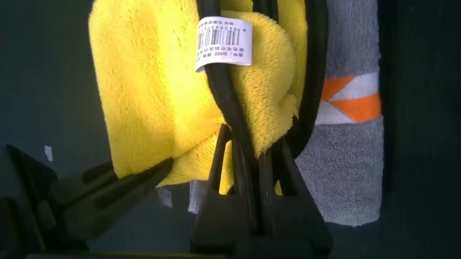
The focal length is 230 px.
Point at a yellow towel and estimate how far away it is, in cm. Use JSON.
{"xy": [163, 116], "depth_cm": 13.0}
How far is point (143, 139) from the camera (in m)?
0.14
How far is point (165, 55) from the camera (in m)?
0.11
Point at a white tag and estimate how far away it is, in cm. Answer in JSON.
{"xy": [225, 42], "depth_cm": 8.3}
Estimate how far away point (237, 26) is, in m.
0.08
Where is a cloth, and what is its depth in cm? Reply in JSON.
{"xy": [340, 159], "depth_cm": 18.3}
